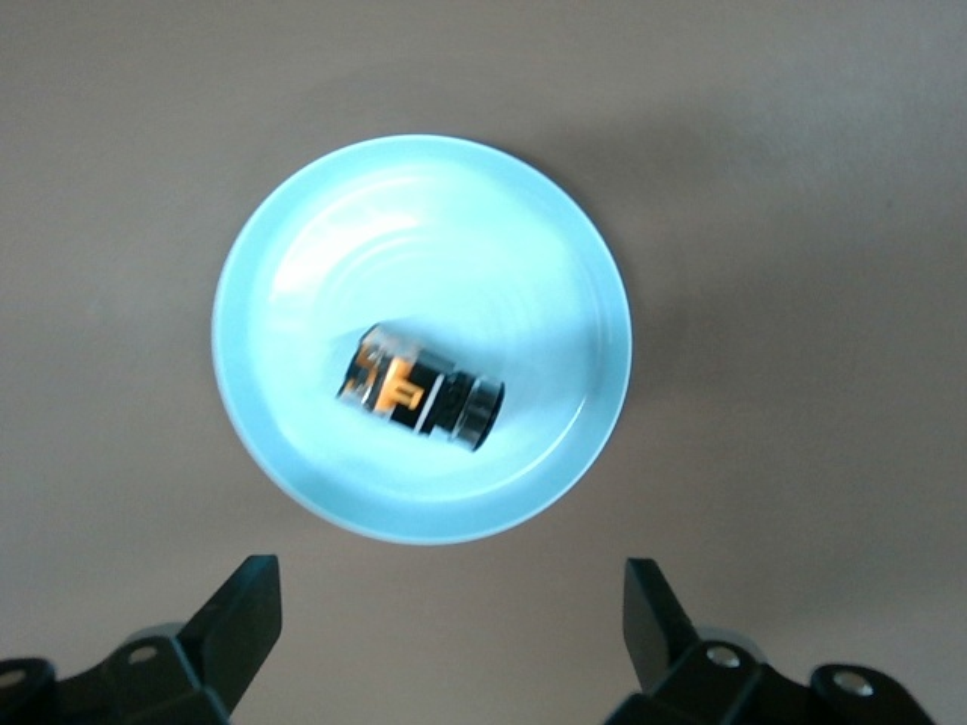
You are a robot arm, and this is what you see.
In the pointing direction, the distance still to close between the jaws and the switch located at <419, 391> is 8.2 centimetres.
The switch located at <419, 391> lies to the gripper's left.
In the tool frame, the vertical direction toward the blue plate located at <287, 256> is up.
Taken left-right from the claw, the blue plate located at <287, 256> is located 7.8 centimetres to the left.
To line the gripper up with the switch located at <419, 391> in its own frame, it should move 1.8 centimetres to the left and 4.6 centimetres up.
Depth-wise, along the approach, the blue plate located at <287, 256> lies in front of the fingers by 10.2 centimetres.
